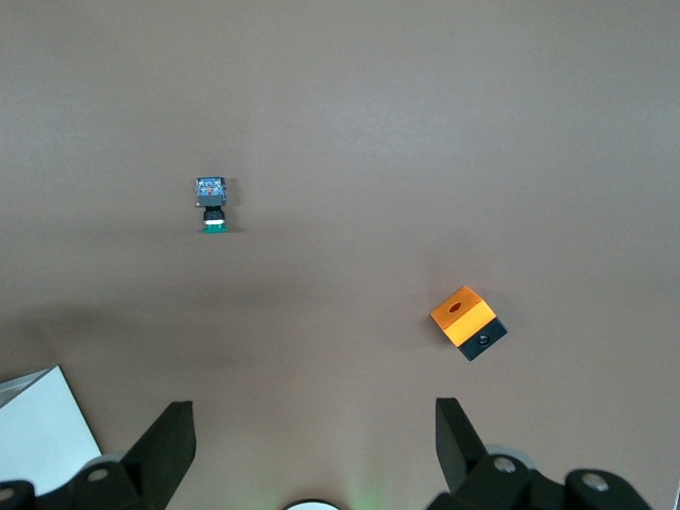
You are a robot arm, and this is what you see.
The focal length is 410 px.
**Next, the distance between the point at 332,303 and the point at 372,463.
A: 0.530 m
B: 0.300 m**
B

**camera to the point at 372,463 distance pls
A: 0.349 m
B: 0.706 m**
B

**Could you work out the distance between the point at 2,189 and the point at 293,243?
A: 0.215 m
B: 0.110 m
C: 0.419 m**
C

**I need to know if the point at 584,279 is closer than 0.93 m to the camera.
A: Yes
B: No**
A

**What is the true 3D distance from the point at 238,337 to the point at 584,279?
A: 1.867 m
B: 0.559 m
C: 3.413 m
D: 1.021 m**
B

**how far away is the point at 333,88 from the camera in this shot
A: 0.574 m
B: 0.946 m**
A

